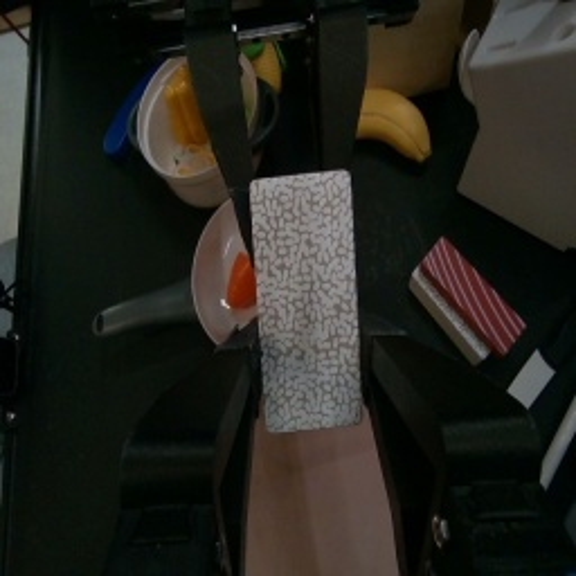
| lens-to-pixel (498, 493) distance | 7.1 centimeters |
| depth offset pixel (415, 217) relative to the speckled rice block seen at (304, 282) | 15.6 centimeters |
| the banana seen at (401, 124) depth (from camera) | 27.5 centimeters |
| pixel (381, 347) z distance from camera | 10.6 centimeters |
